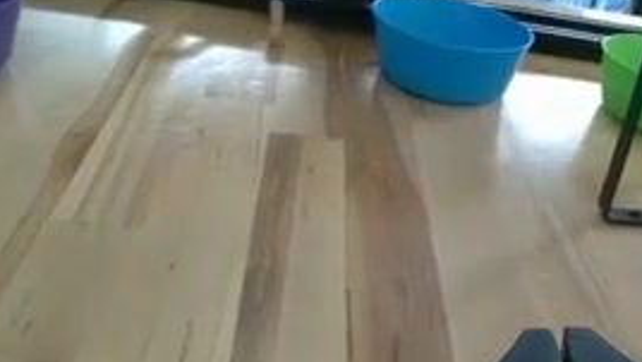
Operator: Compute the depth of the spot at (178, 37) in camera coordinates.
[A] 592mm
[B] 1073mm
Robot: A
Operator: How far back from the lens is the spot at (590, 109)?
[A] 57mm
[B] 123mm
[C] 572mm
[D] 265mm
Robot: C
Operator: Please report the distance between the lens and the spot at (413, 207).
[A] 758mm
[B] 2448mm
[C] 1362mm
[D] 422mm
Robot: D
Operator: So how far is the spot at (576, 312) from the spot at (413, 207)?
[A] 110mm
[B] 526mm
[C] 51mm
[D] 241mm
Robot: A
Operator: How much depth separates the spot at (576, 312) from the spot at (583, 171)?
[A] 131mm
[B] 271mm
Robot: A
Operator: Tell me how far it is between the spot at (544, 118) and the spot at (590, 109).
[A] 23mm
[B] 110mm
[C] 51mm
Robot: C
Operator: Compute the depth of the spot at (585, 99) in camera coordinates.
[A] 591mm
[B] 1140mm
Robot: A
